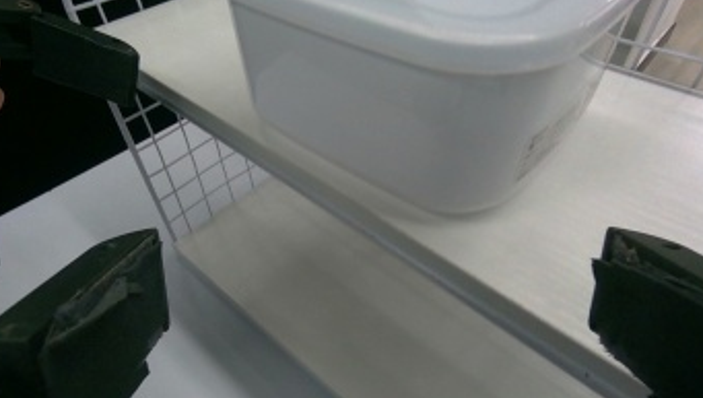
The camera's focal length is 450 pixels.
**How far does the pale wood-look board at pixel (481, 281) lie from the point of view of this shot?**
About 13.2 centimetres.

